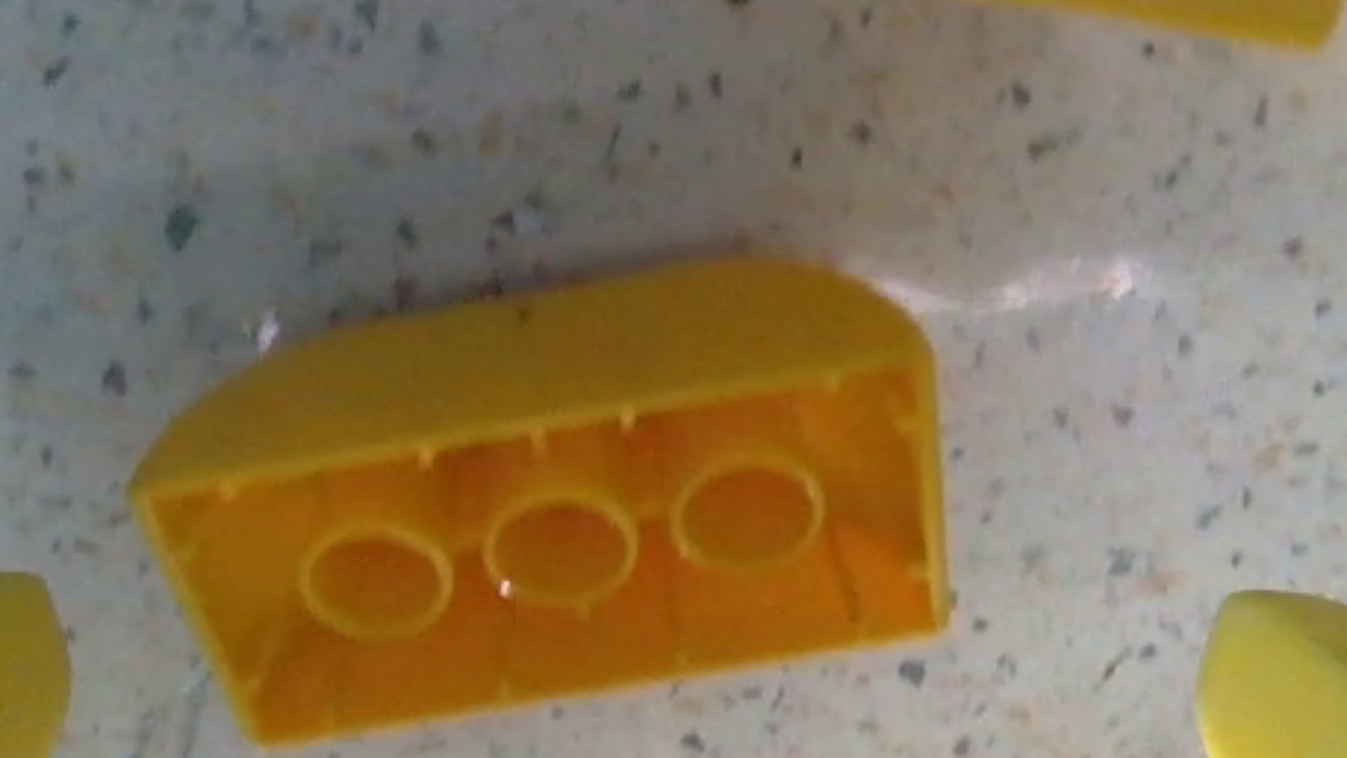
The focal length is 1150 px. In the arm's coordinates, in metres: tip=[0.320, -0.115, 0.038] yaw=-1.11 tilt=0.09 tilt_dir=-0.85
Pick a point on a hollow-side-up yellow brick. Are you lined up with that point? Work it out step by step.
Hollow-side-up yellow brick: pixel (555, 535)
Going straight down, the gripper lands at: (621, 585)
Gap right in the image ≈ -0.006 m
Gap up in the image ≈ 0.003 m
Image right, in the arm's axes = (cos(yaw), sin(yaw)) = (cos(-1.11), sin(-1.11)) = (0.445, -0.896)
Image up, in the arm's axes = (-sin(yaw), cos(yaw)) = (0.896, 0.445)
Move = gap right × image right + gap up × image up = -0.006 × (0.445, -0.896) + 0.003 × (0.896, 0.445) = (0.000, 0.007) m
Goal = tip + move = (0.320, -0.115) + (0.000, 0.007) = (0.320, -0.108) m
Distance to move = √(0.000² + 0.007²) = 0.007 m
Lined up (within 0.02 m)? 0.007 < 0.02, so yes
